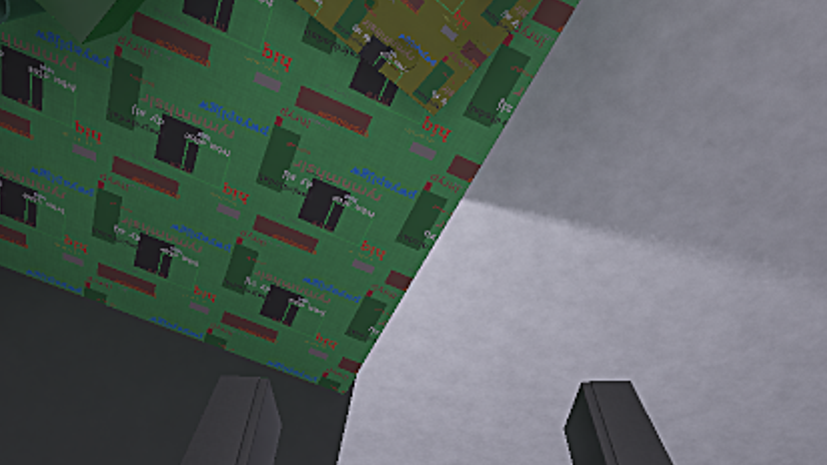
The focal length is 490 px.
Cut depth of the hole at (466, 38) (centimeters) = 0.3
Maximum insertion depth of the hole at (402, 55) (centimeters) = 0.6
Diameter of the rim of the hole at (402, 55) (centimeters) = 2.9
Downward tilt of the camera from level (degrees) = 55
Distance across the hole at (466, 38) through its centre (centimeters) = 2.0
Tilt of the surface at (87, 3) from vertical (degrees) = 90
